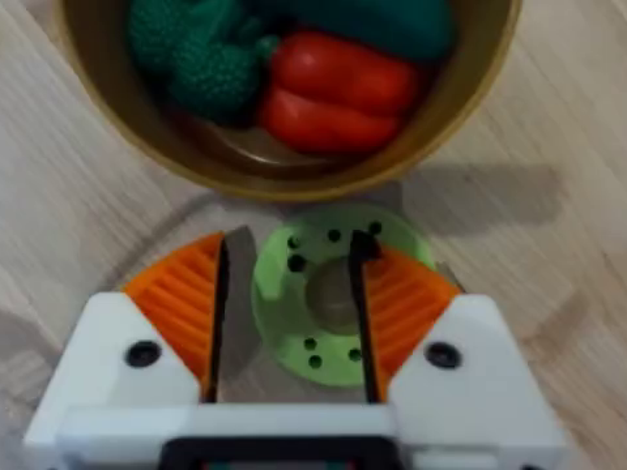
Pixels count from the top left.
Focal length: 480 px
Let me know the depth of point (286, 85).
(A) 18cm
(B) 4cm
(C) 2cm
(D) 8cm
Answer: A
Tell me the distance from the viewpoint to point (69, 71).
(A) 12cm
(B) 23cm
(C) 43cm
Answer: B
Estimate the true distance between point (69, 71) and point (62, 21).
(A) 11cm
(B) 6cm
(C) 43cm
(D) 22cm
Answer: A
